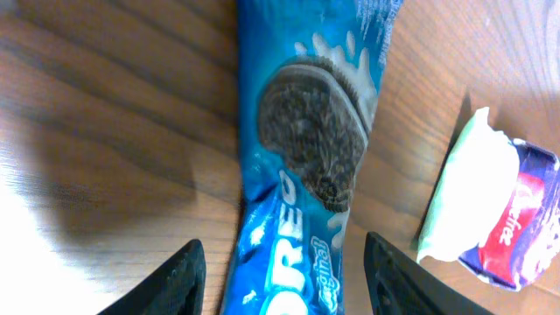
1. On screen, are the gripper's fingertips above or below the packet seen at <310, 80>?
Below.
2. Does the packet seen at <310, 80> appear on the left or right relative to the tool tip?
Right.
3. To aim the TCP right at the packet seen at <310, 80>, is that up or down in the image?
Up.
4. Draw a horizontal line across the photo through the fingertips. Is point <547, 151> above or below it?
Above.
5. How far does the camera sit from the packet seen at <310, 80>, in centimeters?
Roughly 9.4 cm.
